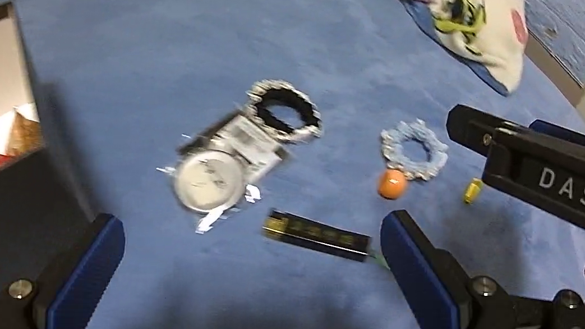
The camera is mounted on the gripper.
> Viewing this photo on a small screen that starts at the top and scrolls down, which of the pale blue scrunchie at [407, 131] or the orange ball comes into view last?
The orange ball.
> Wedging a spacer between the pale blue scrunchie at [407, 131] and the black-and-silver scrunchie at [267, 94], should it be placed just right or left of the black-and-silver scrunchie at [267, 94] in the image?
Right.
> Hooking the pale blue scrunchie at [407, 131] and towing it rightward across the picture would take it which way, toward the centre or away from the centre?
Away from the centre.
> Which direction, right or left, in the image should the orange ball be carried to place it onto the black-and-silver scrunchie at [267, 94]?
Left.
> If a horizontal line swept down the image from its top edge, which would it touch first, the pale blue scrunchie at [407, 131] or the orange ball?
The pale blue scrunchie.
